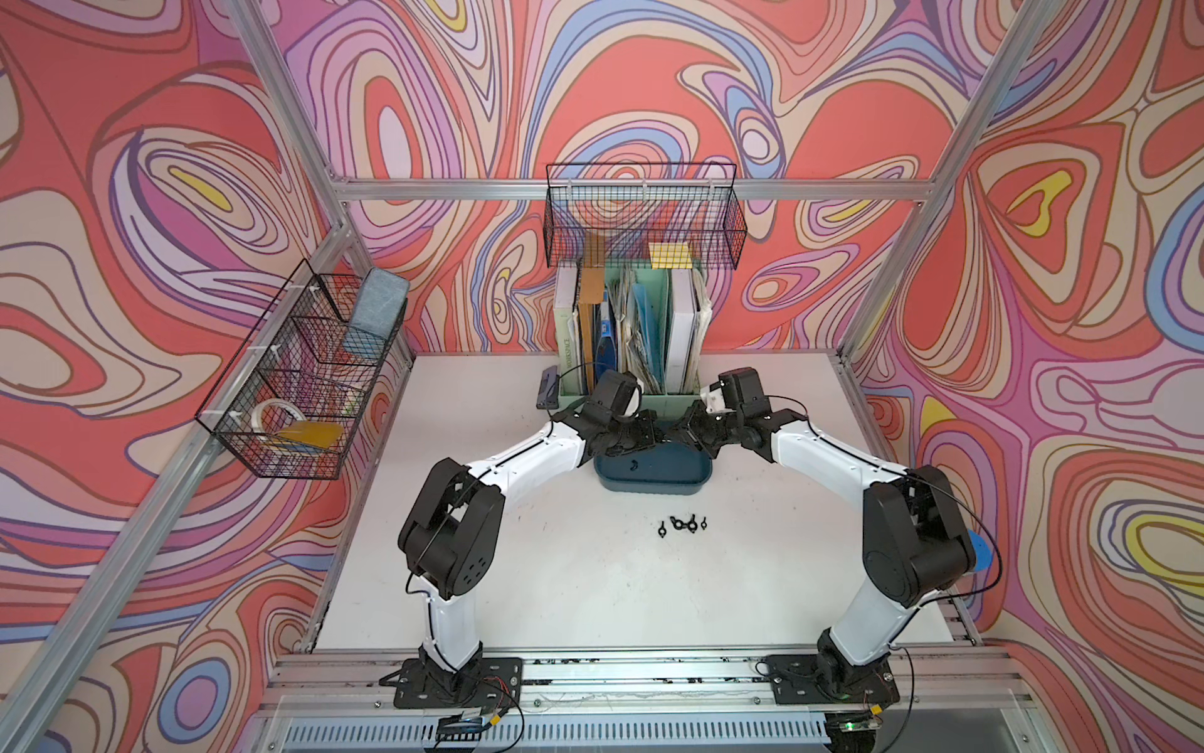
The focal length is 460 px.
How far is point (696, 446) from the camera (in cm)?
84.5
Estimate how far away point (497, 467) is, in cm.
53.8
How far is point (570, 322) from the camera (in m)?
0.92
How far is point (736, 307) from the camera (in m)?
1.17
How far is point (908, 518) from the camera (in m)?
0.48
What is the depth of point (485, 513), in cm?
48.2
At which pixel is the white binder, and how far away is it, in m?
(681, 312), 0.937 m
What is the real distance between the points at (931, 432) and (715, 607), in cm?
58.2
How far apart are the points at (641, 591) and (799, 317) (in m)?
0.79
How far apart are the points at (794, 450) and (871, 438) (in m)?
0.59
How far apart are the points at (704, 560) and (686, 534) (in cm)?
5.9
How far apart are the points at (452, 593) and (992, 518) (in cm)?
88.3
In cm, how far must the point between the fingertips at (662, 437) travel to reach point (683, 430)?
9.1
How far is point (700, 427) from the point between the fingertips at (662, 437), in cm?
10.3
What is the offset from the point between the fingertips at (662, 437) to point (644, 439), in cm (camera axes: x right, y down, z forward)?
-4.3, -0.5, -9.3
